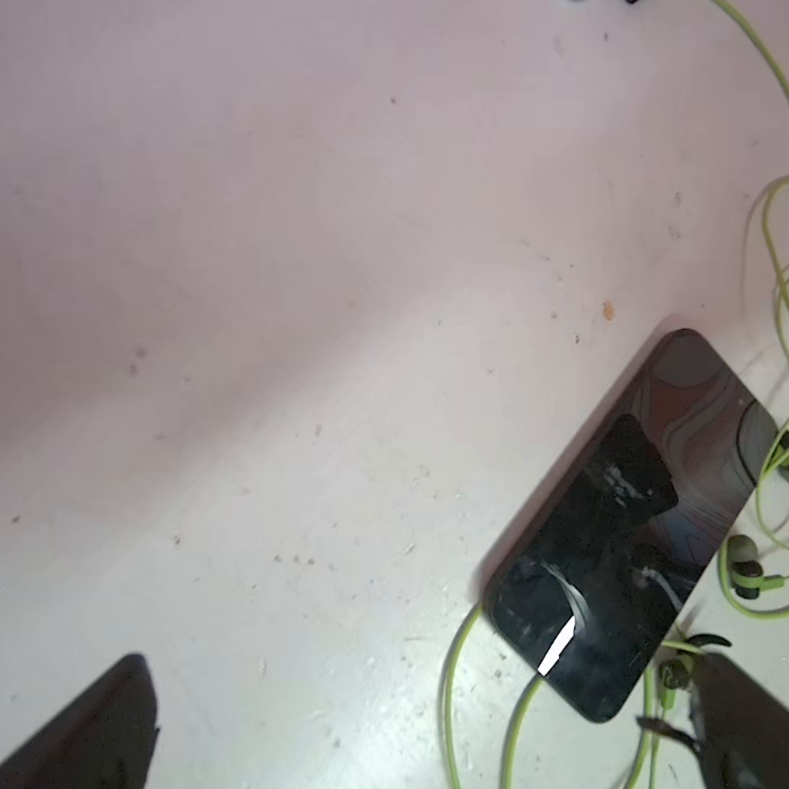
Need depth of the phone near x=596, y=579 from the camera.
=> Its depth is about 221 millimeters.
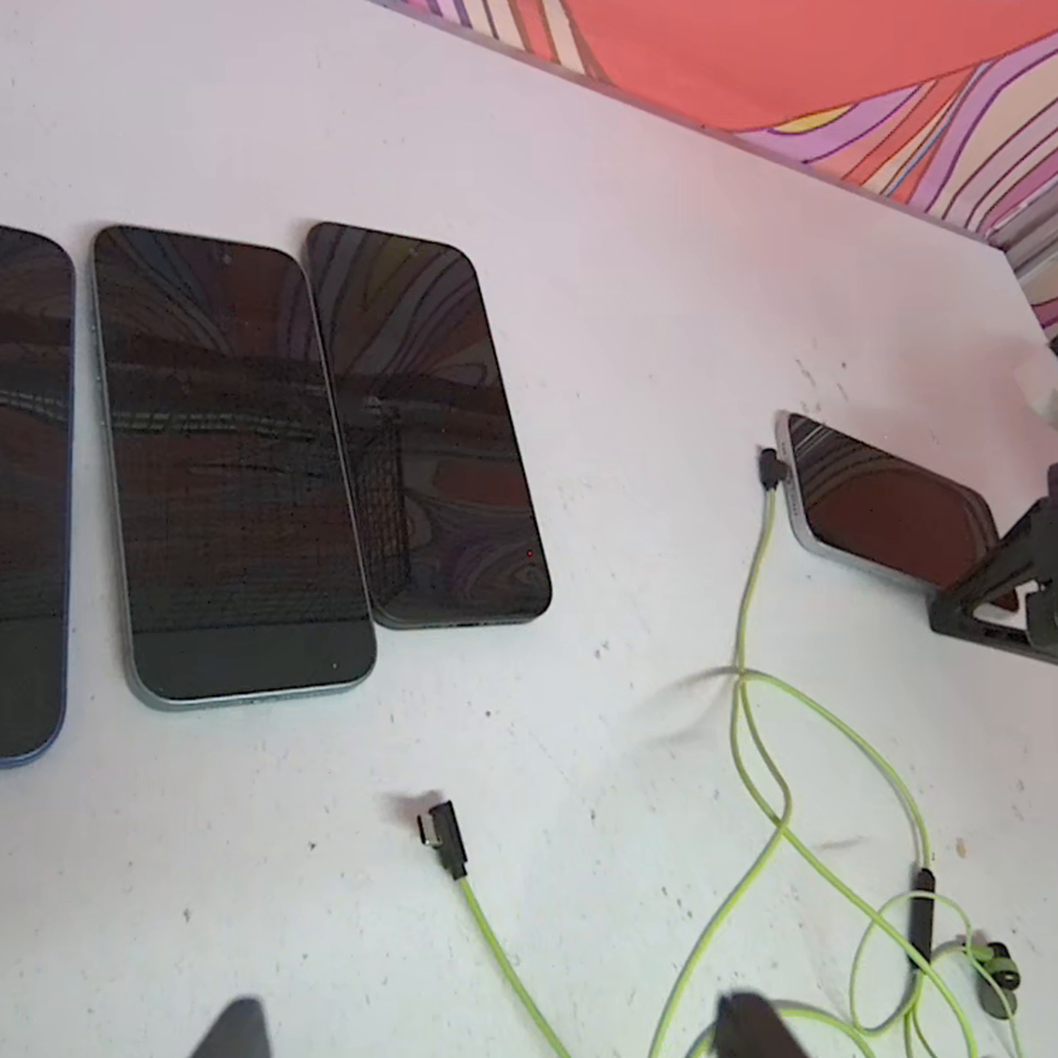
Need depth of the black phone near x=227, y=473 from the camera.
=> Its depth is about 286 millimeters.
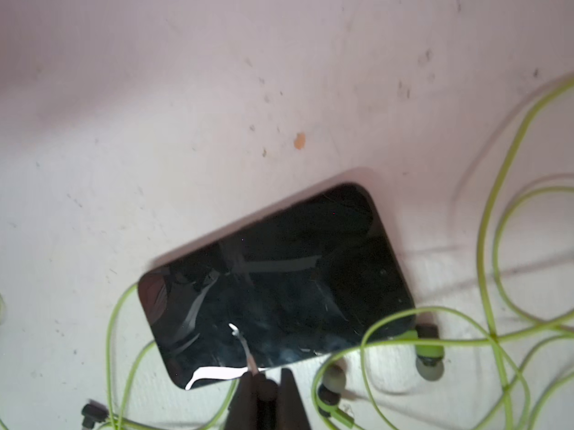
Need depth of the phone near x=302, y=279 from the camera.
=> Its depth is about 162 millimeters.
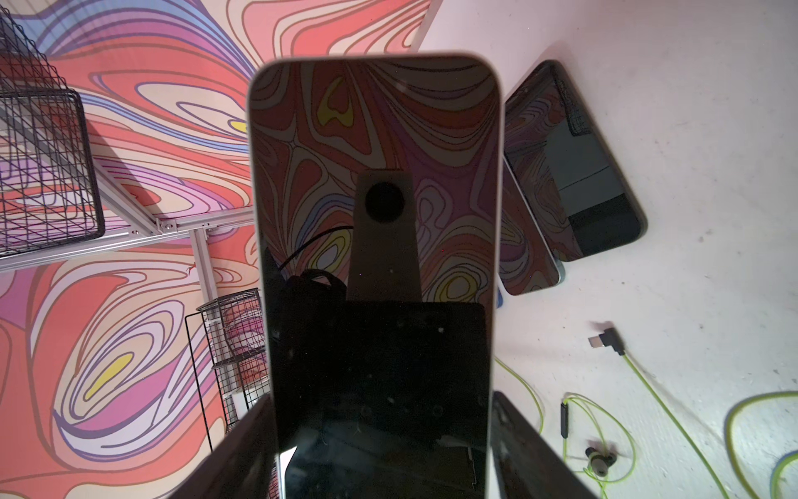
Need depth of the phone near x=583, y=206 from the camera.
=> Its depth is about 228 millimeters.
